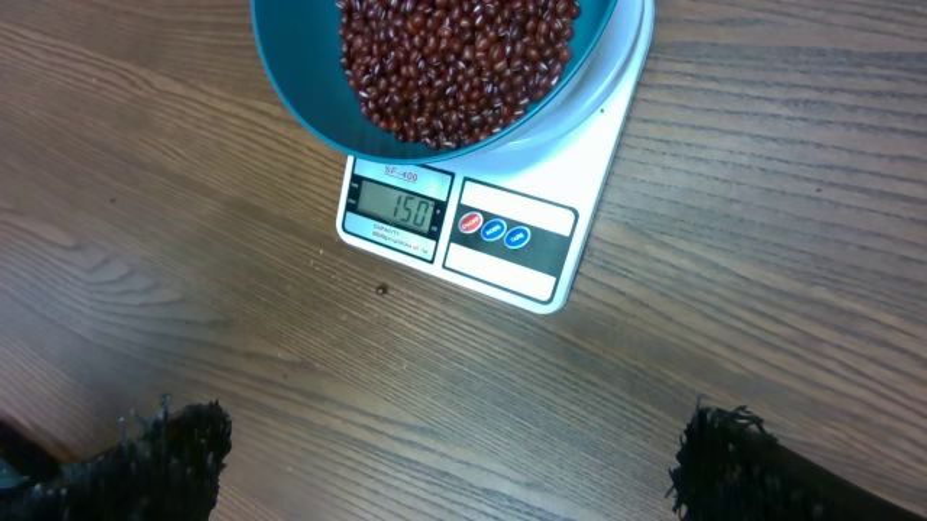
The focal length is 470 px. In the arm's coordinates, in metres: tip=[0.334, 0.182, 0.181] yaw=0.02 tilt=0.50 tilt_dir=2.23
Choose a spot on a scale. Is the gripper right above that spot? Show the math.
Scale: at (478, 217)
Spot straight below the gripper: (561, 309)
Error right in the image ≈ -0.046 m
Error up in the image ≈ 0.053 m
Image right, in the arm's axes = (cos(yaw), sin(yaw)) = (cos(0.02), sin(0.02)) = (1.000, 0.020)
Image up, in the arm's axes = (-sin(yaw), cos(yaw)) = (-0.020, 1.000)
Move = error right × image right + error up × image up = -0.046 × (1.000, 0.020) + 0.053 × (-0.020, 1.000) = (-0.047, 0.052) m
Goal = tip + move = (0.334, 0.182) + (-0.047, 0.052) = (0.287, 0.234) m
Length of the move = √((-0.047)² + 0.052²) = 0.070 m
Lined up (within 0.02 m)? 0.070 ≥ 0.02, so no
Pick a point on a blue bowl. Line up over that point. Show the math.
Blue bowl: at (297, 36)
Spot straight below the gripper: (561, 309)
Error right in the image ≈ -0.122 m
Error up in the image ≈ 0.139 m
Image right, in the arm's axes = (cos(yaw), sin(yaw)) = (cos(0.02), sin(0.02)) = (1.000, 0.020)
Image up, in the arm's axes = (-sin(yaw), cos(yaw)) = (-0.020, 1.000)
Move = error right × image right + error up × image up = -0.122 × (1.000, 0.020) + 0.139 × (-0.020, 1.000) = (-0.125, 0.137) m
Goal = tip + move = (0.334, 0.182) + (-0.125, 0.137) = (0.209, 0.319) m
Length of the move = √((-0.125)² + 0.137²) = 0.185 m
Already lined up (within 0.02 m)? 0.185 ≥ 0.02, so no
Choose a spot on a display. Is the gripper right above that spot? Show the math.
Display: at (387, 203)
Spot straight below the gripper: (561, 309)
Error right in the image ≈ -0.105 m
Error up in the image ≈ 0.062 m
Image right, in the arm's axes = (cos(yaw), sin(yaw)) = (cos(0.02), sin(0.02)) = (1.000, 0.020)
Image up, in the arm's axes = (-sin(yaw), cos(yaw)) = (-0.020, 1.000)
Move = error right × image right + error up × image up = -0.105 × (1.000, 0.020) + 0.062 × (-0.020, 1.000) = (-0.106, 0.060) m
Goal = tip + move = (0.334, 0.182) + (-0.106, 0.060) = (0.228, 0.242) m
Length of the move = √((-0.106)² + 0.060²) = 0.122 m
Lined up (within 0.02 m)? 0.122 ≥ 0.02, so no
